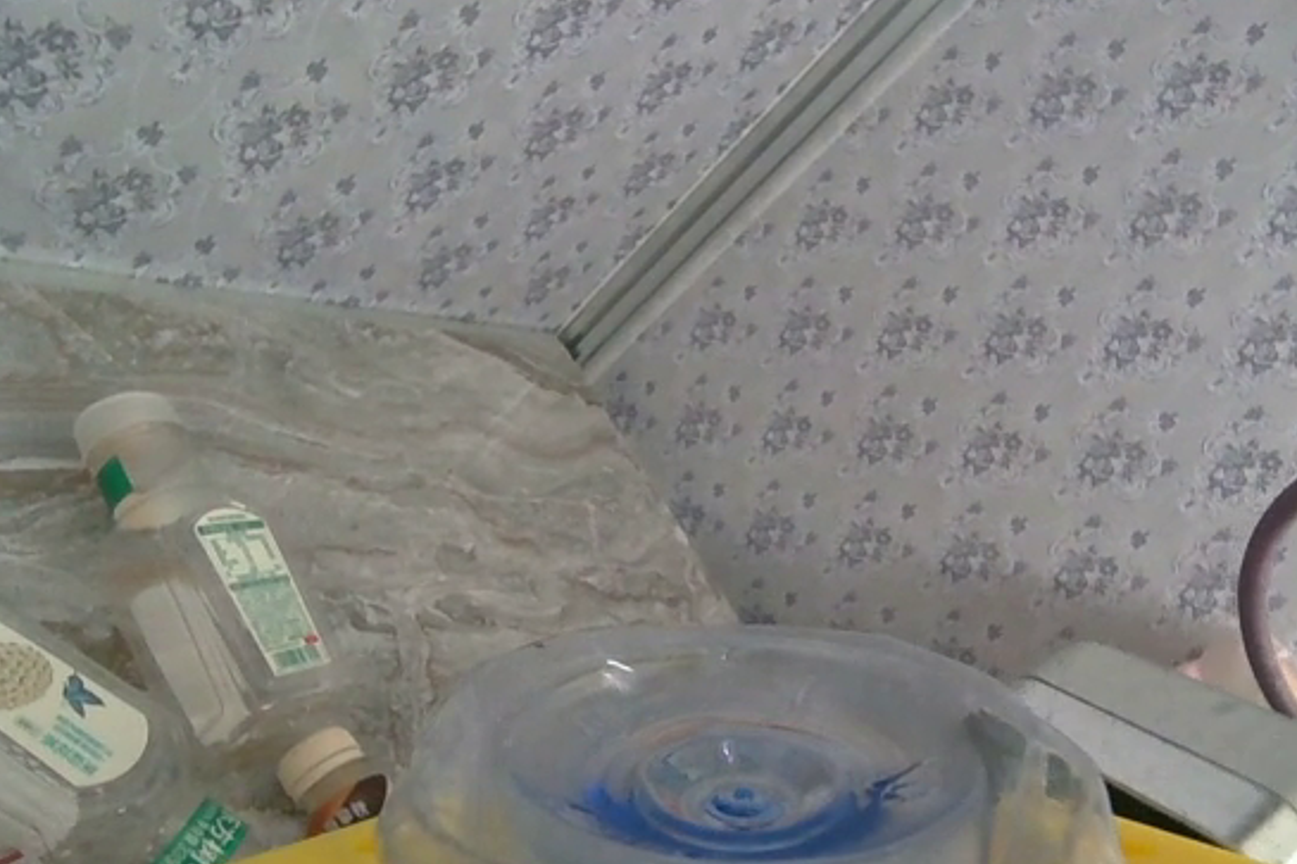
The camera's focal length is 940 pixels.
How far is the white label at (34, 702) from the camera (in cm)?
28.6
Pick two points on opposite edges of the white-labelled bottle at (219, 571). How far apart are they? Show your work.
Physical size ≈ 7.1 cm
Endpoints: (131, 620), (274, 541)
Apparent size = √((274 - 131)² + (620 - 541)²) = 163 px
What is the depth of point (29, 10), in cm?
38.2
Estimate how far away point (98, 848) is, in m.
0.292
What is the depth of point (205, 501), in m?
0.382
